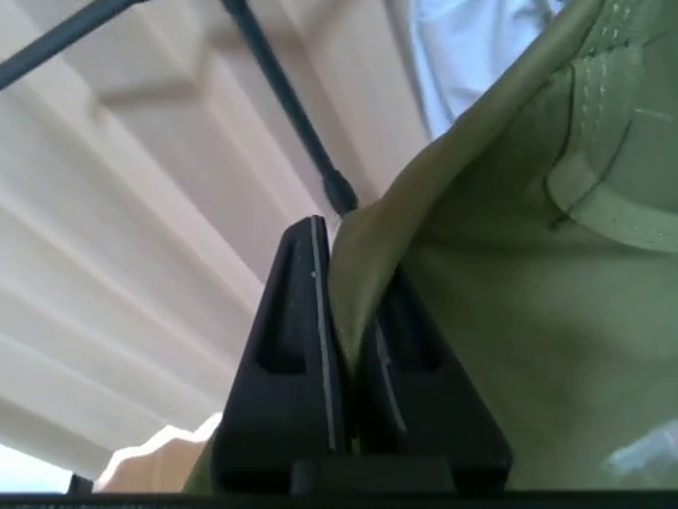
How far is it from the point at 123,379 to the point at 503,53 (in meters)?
1.052

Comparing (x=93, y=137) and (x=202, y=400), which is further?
(x=202, y=400)

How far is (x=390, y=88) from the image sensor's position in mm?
625

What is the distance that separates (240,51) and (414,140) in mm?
281

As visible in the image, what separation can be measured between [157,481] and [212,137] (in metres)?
1.179

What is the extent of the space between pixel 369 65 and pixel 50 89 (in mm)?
402

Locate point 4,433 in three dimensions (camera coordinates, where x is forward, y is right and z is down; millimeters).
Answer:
(1212, -941, 506)

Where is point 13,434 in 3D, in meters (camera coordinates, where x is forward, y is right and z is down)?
(1.228, -0.927, 0.516)

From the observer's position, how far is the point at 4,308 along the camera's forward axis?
32.54 inches

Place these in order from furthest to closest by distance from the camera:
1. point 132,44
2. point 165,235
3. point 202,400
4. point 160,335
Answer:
point 202,400 → point 160,335 → point 165,235 → point 132,44

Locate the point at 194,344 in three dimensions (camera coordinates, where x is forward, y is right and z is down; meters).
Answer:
(1.019, -0.328, 0.202)

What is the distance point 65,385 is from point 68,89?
811mm

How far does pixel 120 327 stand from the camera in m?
0.928

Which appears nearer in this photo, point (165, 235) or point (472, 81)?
point (472, 81)

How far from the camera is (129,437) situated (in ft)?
4.439

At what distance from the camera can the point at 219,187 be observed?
0.711 metres

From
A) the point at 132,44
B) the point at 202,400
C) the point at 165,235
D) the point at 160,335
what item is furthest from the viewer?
the point at 202,400

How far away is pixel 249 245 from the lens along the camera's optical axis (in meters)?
0.811

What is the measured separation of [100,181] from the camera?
64.9 centimetres

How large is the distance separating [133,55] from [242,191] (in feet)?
0.826

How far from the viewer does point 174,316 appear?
925mm

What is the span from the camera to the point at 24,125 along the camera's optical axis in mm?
570
